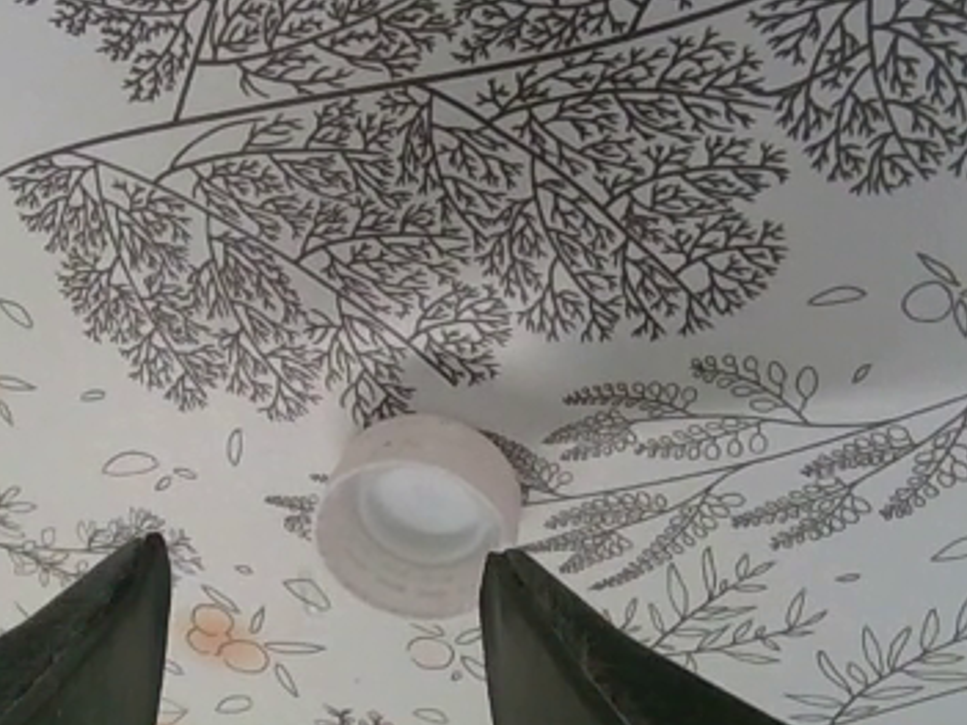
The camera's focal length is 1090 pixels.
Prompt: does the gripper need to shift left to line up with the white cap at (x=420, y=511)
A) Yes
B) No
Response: B

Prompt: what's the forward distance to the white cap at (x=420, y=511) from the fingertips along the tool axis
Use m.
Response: 0.020 metres

